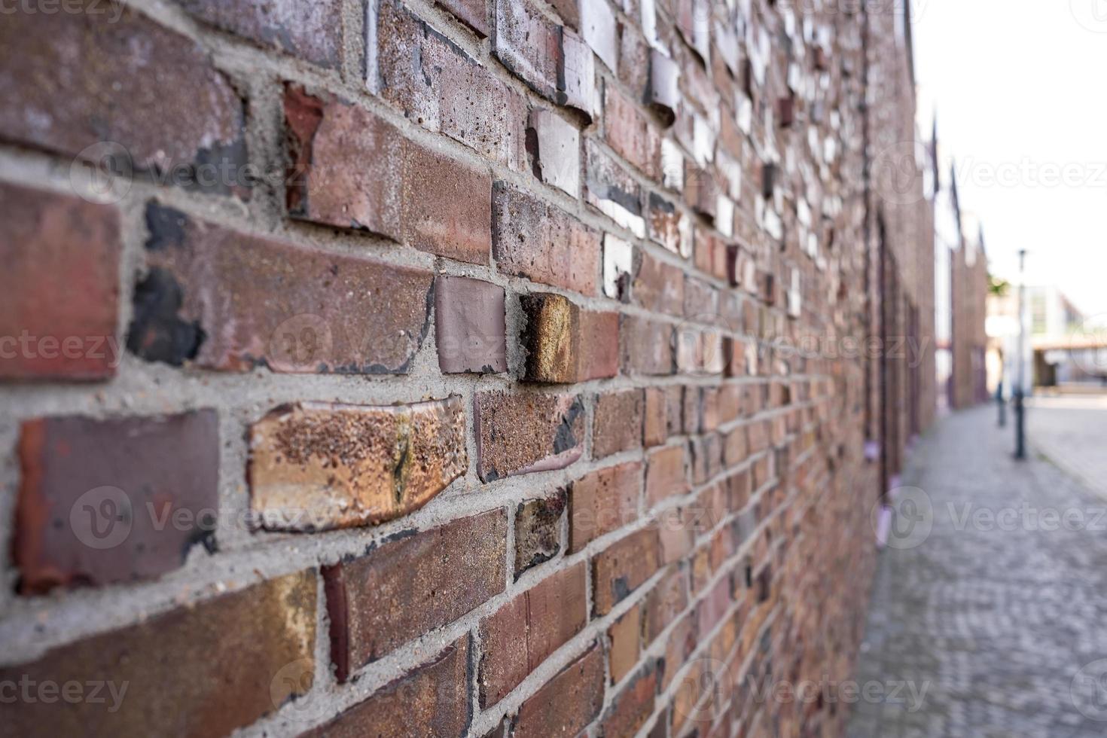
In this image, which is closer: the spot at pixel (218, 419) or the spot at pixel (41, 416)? Looks like the spot at pixel (41, 416).
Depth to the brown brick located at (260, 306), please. Roughly 52.8 centimeters.
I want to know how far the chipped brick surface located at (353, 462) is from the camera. The chipped brick surface located at (353, 462) sits about 59.4 centimeters away.
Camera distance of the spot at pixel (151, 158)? That's 47.2 centimeters.
